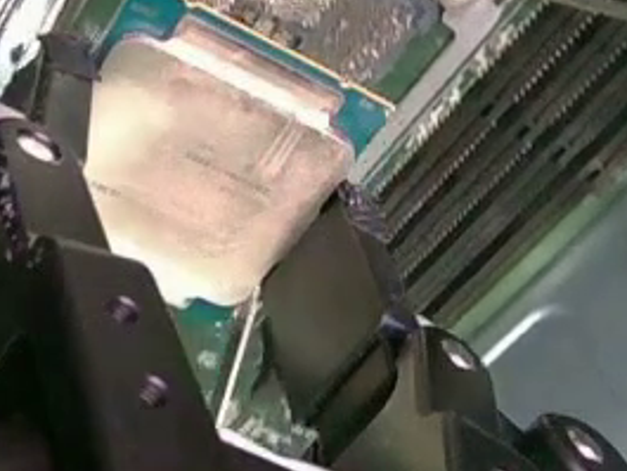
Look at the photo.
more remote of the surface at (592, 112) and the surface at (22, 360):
The surface at (592, 112)
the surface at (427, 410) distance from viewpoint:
11.1 cm
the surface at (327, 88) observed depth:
14.4 cm
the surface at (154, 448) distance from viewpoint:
7.2 cm
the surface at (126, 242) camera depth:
15.0 cm
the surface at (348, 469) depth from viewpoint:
11.6 cm
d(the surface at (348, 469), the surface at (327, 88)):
5.8 cm
